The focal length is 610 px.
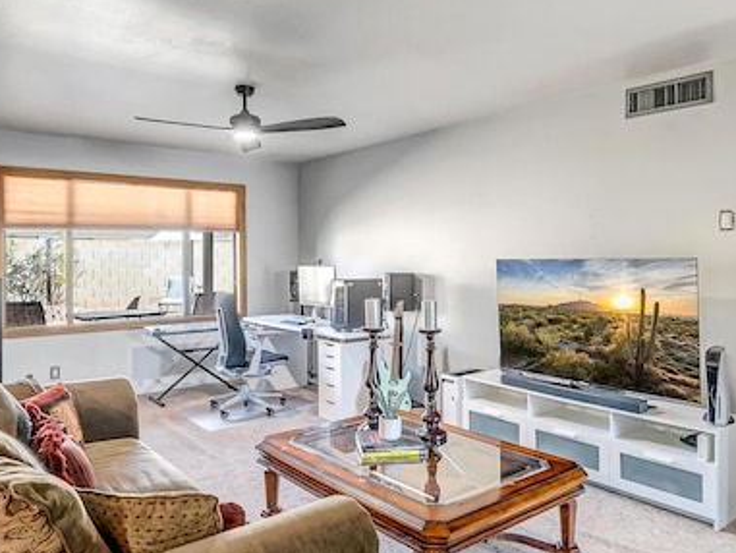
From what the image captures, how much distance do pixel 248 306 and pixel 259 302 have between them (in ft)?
0.49

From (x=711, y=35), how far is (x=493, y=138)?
182 centimetres

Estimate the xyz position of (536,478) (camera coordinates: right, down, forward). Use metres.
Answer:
(0.67, 0.81, 2.46)

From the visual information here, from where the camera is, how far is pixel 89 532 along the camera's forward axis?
4.48 ft

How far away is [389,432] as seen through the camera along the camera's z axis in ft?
9.44

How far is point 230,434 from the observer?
4.56 meters

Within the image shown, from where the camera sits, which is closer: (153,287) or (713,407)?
(713,407)

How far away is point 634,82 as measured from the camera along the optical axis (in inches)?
148

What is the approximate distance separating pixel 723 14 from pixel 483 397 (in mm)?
2710

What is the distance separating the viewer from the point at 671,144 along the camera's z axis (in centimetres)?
364

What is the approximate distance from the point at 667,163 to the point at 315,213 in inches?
149

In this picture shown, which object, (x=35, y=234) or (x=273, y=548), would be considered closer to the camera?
(x=273, y=548)

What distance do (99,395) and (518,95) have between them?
316cm

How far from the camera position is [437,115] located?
15.2ft

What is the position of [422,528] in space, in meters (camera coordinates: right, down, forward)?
(0.18, 0.85, 2.08)

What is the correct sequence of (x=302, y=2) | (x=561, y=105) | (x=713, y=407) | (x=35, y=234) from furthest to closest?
(x=35, y=234) > (x=561, y=105) > (x=713, y=407) > (x=302, y=2)

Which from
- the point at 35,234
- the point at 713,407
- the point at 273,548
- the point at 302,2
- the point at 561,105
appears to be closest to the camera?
the point at 273,548

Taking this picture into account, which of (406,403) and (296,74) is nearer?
(406,403)

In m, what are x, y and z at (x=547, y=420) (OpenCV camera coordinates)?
(1.10, 0.88, 3.75)

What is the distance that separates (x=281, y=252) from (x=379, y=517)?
4826 mm

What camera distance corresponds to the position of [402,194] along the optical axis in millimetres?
5485

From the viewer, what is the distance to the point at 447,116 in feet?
15.4

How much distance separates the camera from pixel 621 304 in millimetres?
3527
